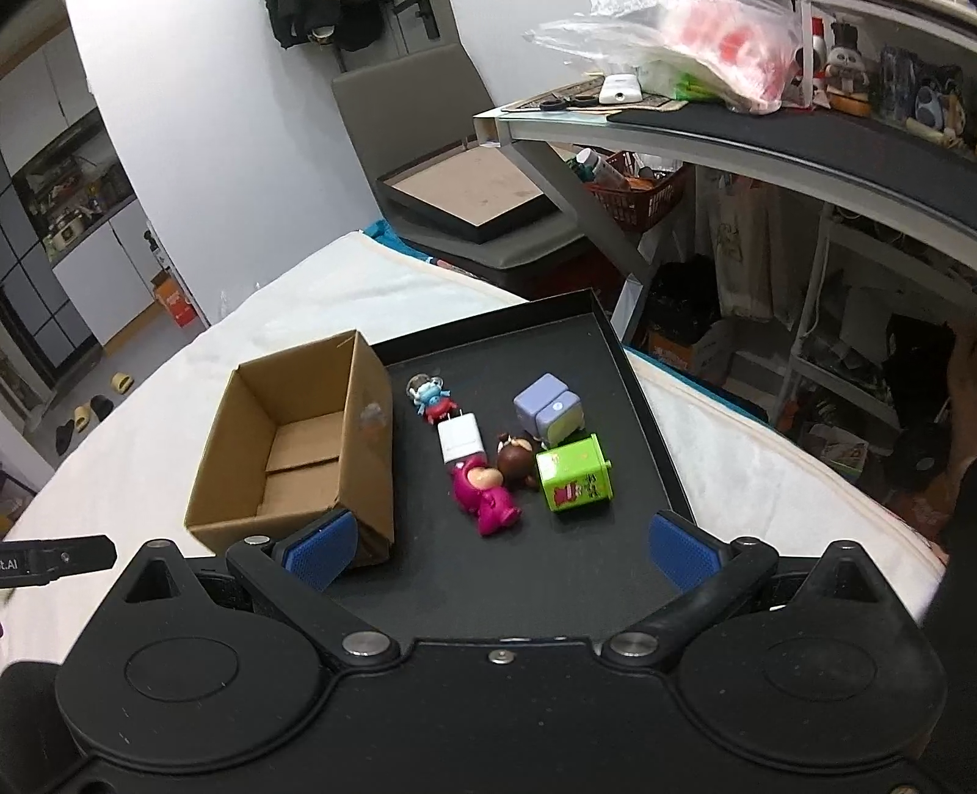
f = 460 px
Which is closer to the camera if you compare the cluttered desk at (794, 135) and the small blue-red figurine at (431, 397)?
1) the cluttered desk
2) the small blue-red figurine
1) the cluttered desk
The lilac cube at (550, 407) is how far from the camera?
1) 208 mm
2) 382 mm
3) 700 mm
2) 382 mm
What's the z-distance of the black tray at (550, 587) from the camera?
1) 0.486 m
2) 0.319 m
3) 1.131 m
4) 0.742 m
2) 0.319 m
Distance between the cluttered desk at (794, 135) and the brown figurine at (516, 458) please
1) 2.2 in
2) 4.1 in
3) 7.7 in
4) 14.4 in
4) 14.4 in
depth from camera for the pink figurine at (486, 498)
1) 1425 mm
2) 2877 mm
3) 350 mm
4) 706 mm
3) 350 mm
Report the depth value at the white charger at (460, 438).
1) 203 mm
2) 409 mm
2) 409 mm
